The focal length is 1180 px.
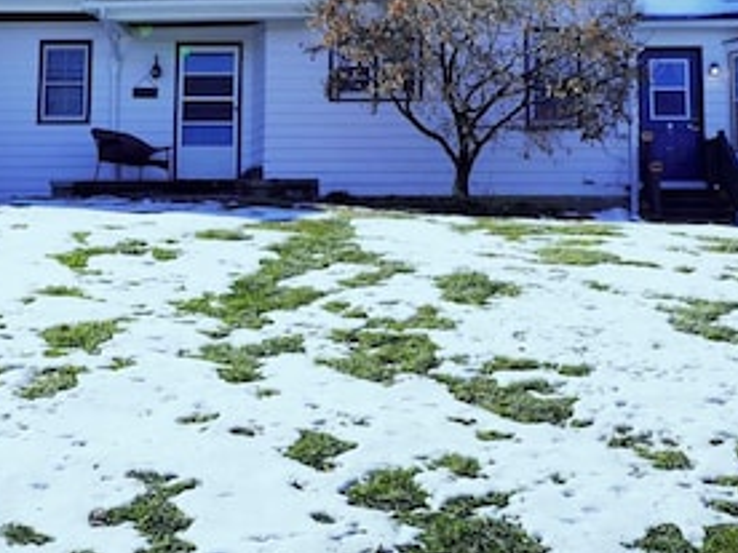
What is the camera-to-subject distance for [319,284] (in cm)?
975

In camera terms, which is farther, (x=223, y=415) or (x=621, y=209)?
(x=621, y=209)

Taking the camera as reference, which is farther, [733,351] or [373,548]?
[733,351]

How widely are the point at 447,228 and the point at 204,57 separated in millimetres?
6717

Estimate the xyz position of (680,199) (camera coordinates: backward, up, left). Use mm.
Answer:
(-17153, 1138, -4529)

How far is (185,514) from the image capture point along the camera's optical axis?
219 inches

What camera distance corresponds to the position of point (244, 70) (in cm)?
1773

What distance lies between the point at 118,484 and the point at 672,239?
7893 mm

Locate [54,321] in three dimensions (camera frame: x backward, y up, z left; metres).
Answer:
(-8.45, -0.31, 2.23)

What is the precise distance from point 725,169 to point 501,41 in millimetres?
3873

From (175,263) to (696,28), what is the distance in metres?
10.1

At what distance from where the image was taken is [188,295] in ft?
30.6

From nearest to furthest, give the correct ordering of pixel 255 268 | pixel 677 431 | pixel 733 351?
pixel 677 431 → pixel 733 351 → pixel 255 268

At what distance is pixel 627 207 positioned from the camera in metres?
17.0

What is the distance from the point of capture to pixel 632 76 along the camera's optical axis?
1571 cm

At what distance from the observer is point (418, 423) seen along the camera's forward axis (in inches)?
260

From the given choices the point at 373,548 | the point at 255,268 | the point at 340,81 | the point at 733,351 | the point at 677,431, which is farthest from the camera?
the point at 340,81

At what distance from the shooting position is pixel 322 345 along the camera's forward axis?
8.02 metres

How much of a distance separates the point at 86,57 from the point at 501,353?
1177cm

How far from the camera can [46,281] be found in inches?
380

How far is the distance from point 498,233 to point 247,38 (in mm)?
6884

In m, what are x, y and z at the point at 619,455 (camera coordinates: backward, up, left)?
(-6.20, -0.91, -1.29)

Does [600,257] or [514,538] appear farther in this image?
[600,257]
